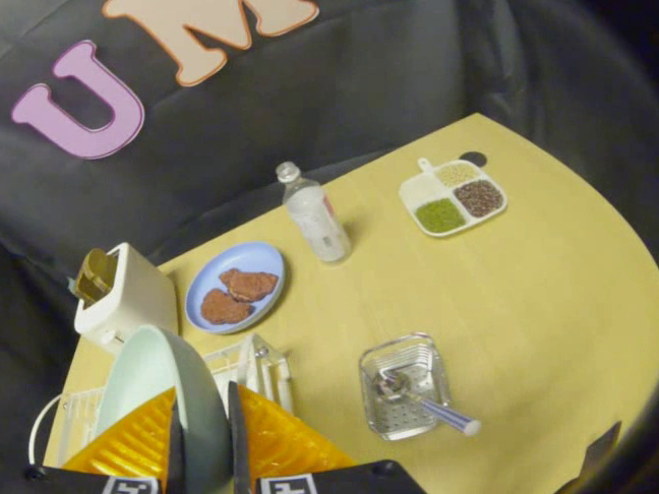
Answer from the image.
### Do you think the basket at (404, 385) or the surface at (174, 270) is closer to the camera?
The nearer one is the basket at (404, 385).

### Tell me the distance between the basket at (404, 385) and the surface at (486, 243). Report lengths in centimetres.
Approximately 26.4 cm.

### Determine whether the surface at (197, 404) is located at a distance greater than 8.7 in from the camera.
No.

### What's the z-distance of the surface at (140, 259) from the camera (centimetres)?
Around 54.2 cm.

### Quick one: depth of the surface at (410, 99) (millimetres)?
680 mm, roughly.

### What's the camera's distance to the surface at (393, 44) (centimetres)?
58.0 cm, roughly.

